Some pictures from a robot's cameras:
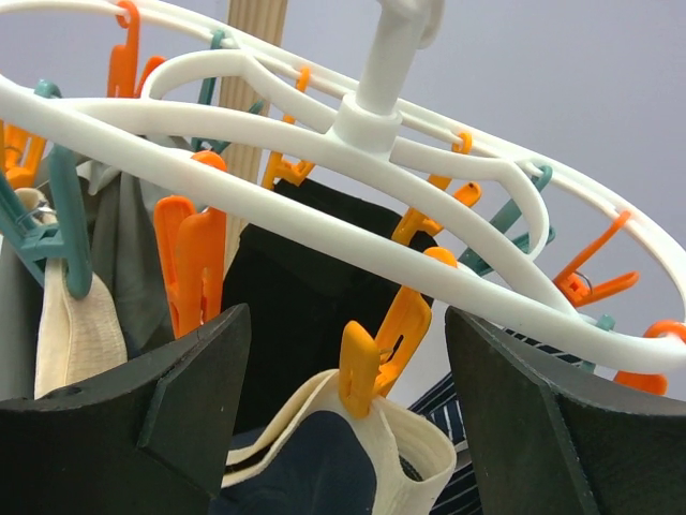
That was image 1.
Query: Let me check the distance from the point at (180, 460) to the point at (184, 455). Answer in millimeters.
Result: 2 mm
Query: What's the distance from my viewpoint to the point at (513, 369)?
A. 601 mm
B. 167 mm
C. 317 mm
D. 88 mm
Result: D. 88 mm
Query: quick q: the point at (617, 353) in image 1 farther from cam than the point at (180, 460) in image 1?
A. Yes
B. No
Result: A. Yes
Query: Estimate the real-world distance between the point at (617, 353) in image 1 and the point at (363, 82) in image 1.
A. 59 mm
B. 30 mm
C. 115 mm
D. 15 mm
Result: C. 115 mm
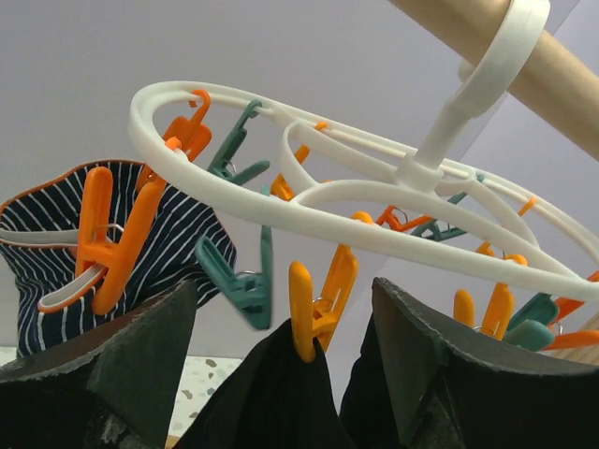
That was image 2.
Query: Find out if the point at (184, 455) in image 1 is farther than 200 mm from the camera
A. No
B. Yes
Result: A. No
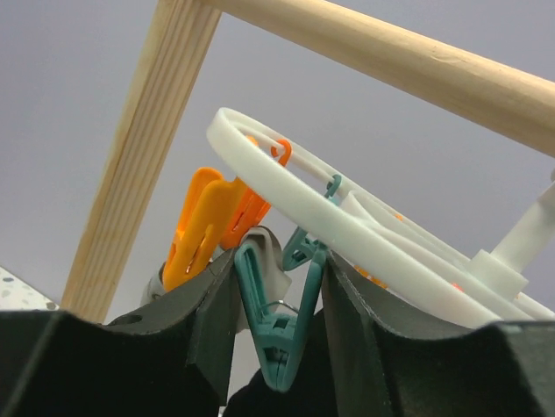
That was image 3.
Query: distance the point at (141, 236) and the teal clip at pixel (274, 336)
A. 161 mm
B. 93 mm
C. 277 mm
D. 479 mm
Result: D. 479 mm
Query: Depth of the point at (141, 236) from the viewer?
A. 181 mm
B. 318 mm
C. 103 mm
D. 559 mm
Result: D. 559 mm
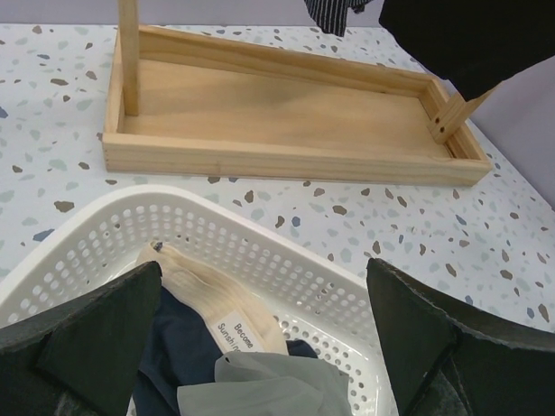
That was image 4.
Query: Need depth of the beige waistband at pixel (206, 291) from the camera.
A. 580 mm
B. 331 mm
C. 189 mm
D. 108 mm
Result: B. 331 mm
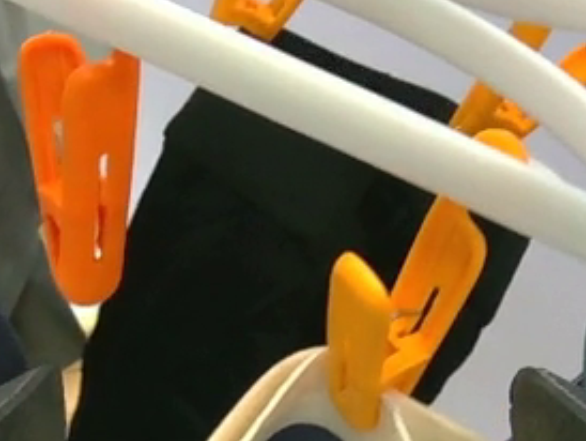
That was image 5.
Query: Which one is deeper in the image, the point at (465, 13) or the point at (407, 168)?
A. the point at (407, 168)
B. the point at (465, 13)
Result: B. the point at (465, 13)
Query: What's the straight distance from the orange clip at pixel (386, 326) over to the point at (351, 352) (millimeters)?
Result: 12 mm
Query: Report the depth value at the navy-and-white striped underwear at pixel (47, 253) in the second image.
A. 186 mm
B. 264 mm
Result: A. 186 mm
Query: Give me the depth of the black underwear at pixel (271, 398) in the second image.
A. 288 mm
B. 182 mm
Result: B. 182 mm
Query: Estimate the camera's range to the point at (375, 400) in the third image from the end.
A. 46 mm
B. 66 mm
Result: B. 66 mm
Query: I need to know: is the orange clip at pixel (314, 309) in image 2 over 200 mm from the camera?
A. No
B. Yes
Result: A. No
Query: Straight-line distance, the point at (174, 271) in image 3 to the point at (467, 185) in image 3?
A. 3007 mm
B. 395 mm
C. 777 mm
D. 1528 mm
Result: B. 395 mm
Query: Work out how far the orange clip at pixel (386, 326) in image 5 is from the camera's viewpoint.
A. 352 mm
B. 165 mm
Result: B. 165 mm
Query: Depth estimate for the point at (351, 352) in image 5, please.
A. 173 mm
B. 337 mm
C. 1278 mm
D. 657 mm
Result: A. 173 mm
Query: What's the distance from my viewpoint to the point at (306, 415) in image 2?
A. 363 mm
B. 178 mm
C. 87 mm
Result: B. 178 mm
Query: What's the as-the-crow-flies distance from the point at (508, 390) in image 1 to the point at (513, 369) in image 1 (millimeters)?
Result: 5 mm
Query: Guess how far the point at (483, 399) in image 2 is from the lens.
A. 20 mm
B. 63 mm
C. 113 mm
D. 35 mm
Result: B. 63 mm
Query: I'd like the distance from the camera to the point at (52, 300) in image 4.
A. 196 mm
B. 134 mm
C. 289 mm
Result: C. 289 mm
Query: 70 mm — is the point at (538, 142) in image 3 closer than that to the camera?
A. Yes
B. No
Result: B. No
